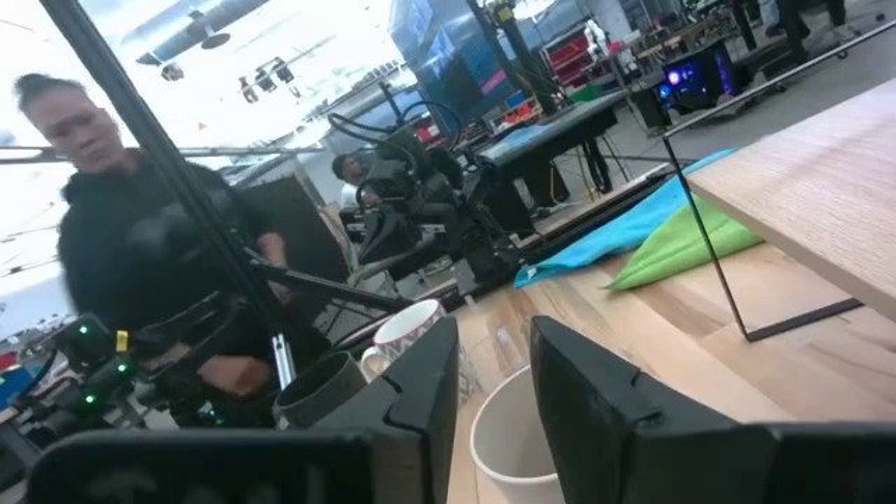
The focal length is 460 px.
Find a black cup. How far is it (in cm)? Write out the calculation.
Location: (338, 387)
Opposite edges: (283, 415), (354, 365)
Size in pixels = sqrt((354 - 283)^2 + (415 - 365)^2) = 87 px
Physical size ≈ 7.2 cm
Depth = focal length * physical size / size in pixels = 460 * 7.2 / 87 = 38.1 cm
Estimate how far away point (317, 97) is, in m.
4.545
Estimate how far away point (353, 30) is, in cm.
448.9
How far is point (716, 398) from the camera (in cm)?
33.0
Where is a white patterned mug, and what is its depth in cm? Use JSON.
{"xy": [409, 324], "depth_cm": 48.8}
